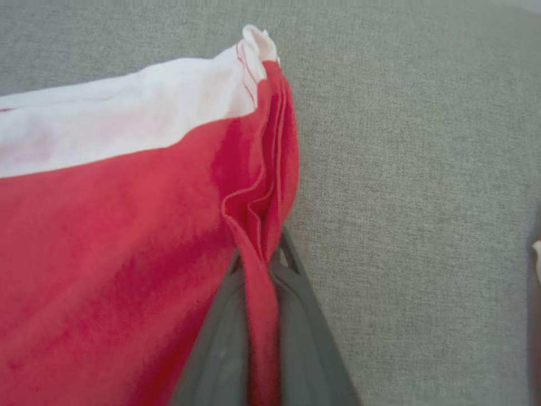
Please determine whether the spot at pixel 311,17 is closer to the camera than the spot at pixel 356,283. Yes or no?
No

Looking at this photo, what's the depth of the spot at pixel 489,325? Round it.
12 cm

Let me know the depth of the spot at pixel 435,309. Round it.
12 cm

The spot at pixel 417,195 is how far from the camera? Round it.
14 cm

